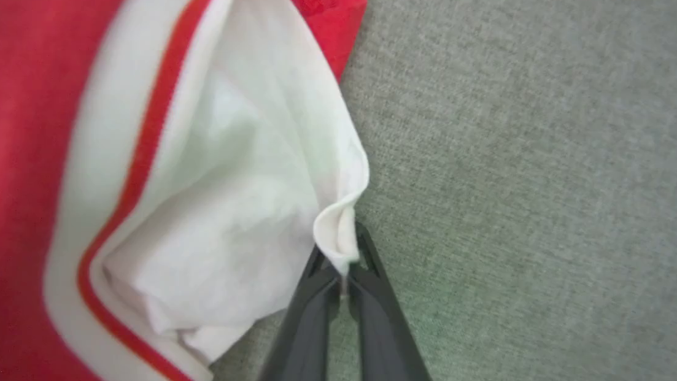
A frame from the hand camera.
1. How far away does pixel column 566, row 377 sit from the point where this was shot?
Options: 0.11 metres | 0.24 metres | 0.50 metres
0.11 metres
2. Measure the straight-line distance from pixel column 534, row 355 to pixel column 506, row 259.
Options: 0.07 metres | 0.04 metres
0.04 metres
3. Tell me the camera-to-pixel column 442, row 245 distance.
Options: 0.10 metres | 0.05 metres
0.10 metres
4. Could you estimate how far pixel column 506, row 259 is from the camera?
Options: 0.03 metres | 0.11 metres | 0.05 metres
0.11 metres
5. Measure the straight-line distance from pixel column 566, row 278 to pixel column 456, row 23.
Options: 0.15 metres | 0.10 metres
0.10 metres
